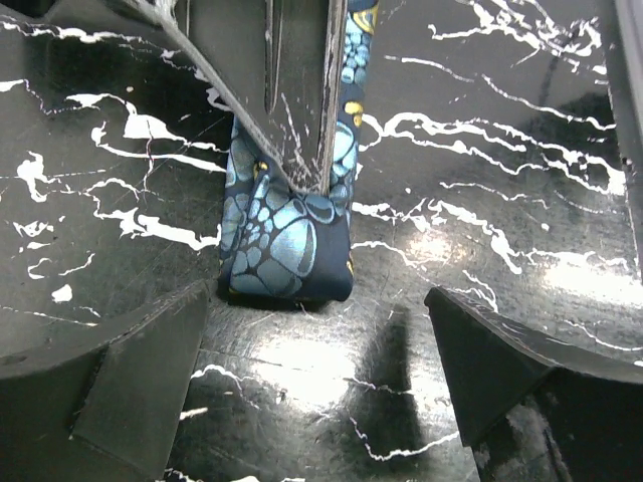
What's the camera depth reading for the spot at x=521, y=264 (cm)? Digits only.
18.7
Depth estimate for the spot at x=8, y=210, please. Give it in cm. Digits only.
15.2
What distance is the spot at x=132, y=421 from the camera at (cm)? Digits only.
9.3
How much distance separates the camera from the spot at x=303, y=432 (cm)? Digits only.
14.3
